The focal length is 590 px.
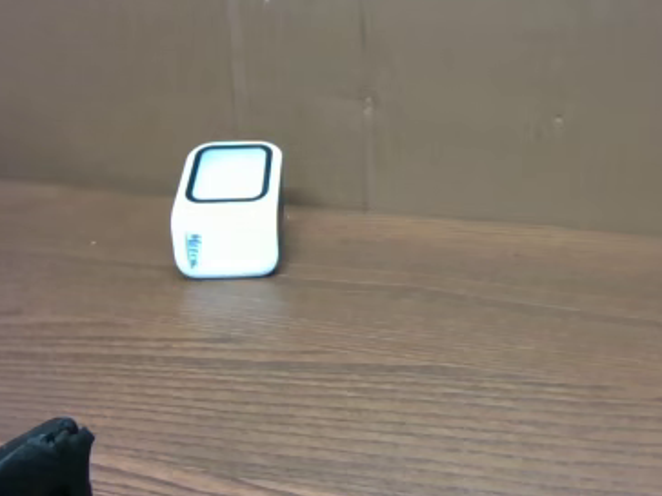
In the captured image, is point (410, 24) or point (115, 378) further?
point (410, 24)

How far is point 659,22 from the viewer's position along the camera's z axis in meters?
0.486

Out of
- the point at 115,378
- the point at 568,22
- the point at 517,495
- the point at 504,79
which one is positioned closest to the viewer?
the point at 517,495

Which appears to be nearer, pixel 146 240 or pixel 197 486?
pixel 197 486

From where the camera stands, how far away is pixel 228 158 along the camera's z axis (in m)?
0.564

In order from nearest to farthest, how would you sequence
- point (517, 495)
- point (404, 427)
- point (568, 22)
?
point (517, 495)
point (404, 427)
point (568, 22)

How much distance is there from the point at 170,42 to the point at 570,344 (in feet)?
1.668

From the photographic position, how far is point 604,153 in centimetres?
54.8

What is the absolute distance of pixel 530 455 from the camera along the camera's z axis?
32.7 cm

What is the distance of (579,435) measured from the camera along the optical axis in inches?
13.30

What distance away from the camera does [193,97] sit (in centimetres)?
66.8

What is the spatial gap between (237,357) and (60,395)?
11.2 centimetres

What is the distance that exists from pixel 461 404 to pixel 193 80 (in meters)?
0.466

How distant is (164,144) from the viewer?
706 millimetres

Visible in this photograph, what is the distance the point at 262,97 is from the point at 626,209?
397 mm

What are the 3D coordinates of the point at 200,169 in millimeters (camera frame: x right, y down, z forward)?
(-117, -72, 555)

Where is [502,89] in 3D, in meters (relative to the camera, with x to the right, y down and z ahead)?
(0.167, -0.154, 0.554)

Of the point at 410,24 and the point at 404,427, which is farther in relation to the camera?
the point at 410,24

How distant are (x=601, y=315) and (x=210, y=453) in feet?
1.005

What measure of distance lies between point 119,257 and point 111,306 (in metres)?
0.091

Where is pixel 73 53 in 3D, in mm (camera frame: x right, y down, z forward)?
(-287, -220, 696)

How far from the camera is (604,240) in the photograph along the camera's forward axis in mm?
564

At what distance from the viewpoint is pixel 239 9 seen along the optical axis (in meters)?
0.607
